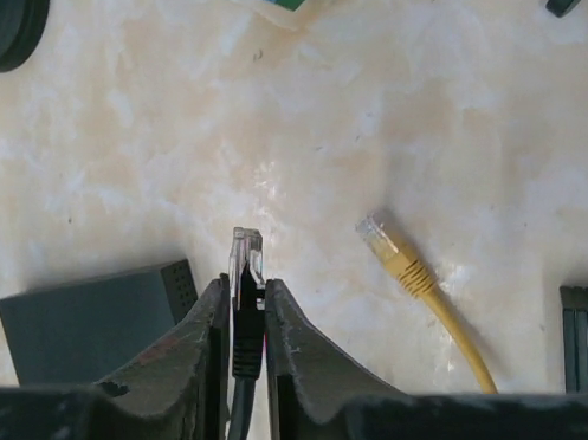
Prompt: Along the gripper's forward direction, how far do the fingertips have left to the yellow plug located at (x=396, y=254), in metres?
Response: 0.054 metres or so.

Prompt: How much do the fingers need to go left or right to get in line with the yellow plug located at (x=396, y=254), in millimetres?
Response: 64 millimetres right to line up with the yellow plug located at (x=396, y=254).

